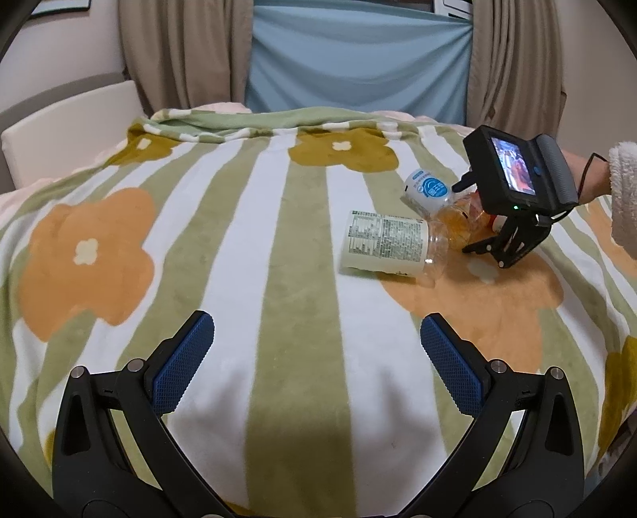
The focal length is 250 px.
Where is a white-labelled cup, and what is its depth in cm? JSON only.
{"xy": [386, 247], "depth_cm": 20.4}
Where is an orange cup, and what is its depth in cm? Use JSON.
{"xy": [458, 223], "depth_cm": 24.7}
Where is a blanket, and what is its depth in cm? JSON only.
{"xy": [278, 239], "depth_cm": 26.4}
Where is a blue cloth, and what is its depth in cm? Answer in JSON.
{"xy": [358, 55], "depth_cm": 75.6}
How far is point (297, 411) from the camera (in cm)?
13.3
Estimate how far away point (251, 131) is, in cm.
55.4
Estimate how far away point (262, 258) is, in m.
0.241
